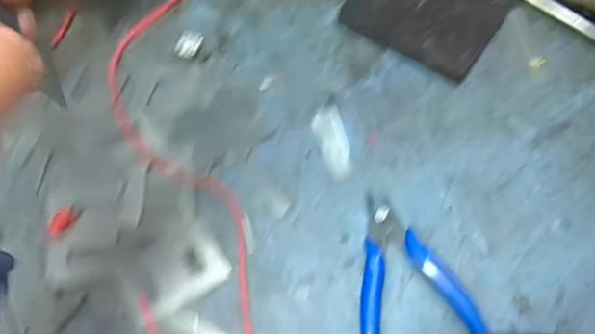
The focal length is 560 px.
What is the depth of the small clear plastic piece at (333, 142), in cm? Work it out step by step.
Edges: (320, 107), (345, 178)
True size ≈ 5.2 cm
Apparent size = sqrt((345 - 320)^2 + (178 - 107)^2) = 75 px
Distance from the camera = focal length * true size / apparent size = 560 * 5.2 / 75 = 38.8 cm
